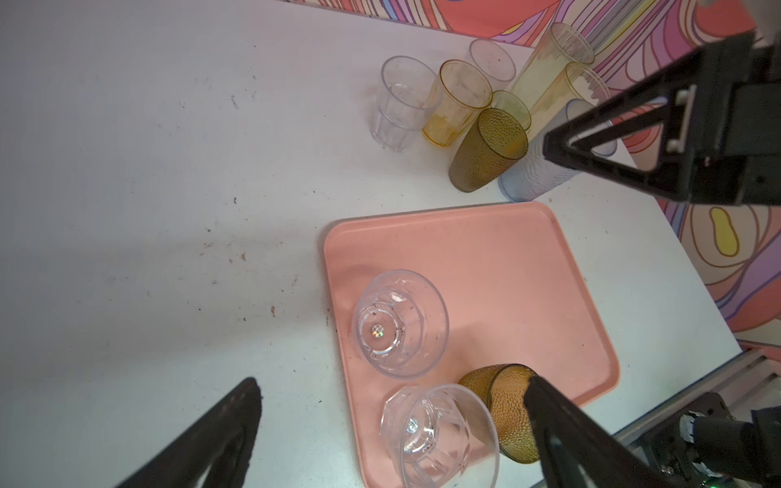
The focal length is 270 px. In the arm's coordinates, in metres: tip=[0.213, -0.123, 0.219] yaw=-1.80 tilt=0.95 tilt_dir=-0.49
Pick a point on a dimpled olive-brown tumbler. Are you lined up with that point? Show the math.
Dimpled olive-brown tumbler: at (497, 383)
Where the gripper would land if lowered vertically: (322, 382)
Error right in the image ≈ 0.144 m
Error up in the image ≈ 0.000 m
Image right, in the arm's axes = (cos(yaw), sin(yaw)) = (cos(-1.80), sin(-1.80)) = (-0.227, -0.974)
Image up, in the arm's axes = (-sin(yaw), cos(yaw)) = (0.974, -0.227)
Move = error right · image right + error up · image up = 0.144 · (-0.227, -0.974) + 0.000 · (0.974, -0.227) = (-0.033, -0.140) m
New position = tip + move = (0.213, -0.123) + (-0.033, -0.140) = (0.180, -0.263) m
Length of the move = √((-0.033)² + (-0.140)²) = 0.144 m
Lined up (within 0.02 m)? 0.144 ≥ 0.02, so no
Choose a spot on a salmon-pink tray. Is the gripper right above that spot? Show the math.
Salmon-pink tray: at (492, 255)
Where the gripper would land if lowered vertically: (322, 382)
Error right in the image ≈ 0.222 m
Error up in the image ≈ 0.152 m
Image right, in the arm's axes = (cos(yaw), sin(yaw)) = (cos(-1.80), sin(-1.80)) = (-0.227, -0.974)
Image up, in the arm's axes = (-sin(yaw), cos(yaw)) = (0.974, -0.227)
Move = error right · image right + error up · image up = 0.222 · (-0.227, -0.974) + 0.152 · (0.974, -0.227) = (0.098, -0.251) m
New position = tip + move = (0.213, -0.123) + (0.098, -0.251) = (0.311, -0.374) m
Length of the move = √(0.098² + (-0.251)²) = 0.269 m
Lined up (within 0.02 m)? 0.269 ≥ 0.02, so no
